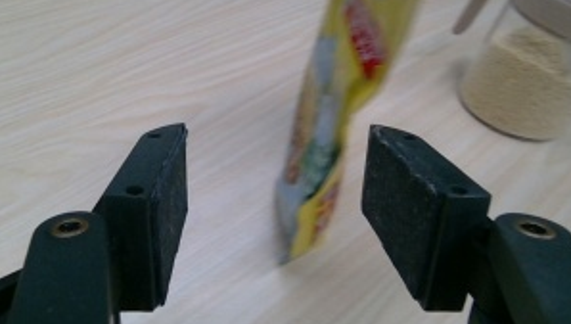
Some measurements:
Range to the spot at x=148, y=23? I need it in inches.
13.0
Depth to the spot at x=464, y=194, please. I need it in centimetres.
8.3
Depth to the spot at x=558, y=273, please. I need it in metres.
0.066
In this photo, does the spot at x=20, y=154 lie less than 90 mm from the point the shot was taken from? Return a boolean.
False
